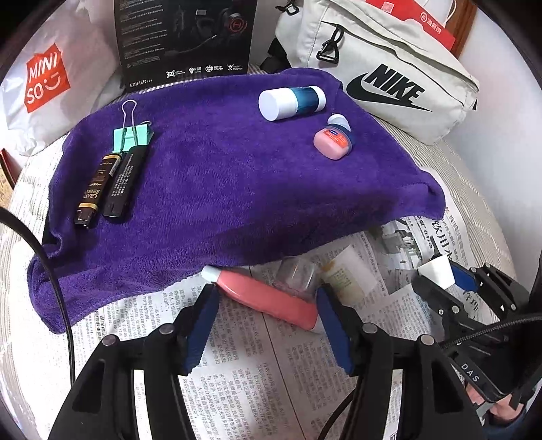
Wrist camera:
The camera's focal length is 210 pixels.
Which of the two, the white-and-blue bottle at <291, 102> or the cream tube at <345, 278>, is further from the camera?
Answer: the white-and-blue bottle
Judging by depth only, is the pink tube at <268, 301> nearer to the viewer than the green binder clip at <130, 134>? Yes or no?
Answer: yes
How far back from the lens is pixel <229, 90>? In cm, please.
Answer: 20.1 centimetres
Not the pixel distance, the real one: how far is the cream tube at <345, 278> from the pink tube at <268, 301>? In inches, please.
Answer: 1.9 inches
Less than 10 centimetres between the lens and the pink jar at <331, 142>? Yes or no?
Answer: no
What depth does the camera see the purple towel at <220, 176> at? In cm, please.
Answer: 16.1 centimetres
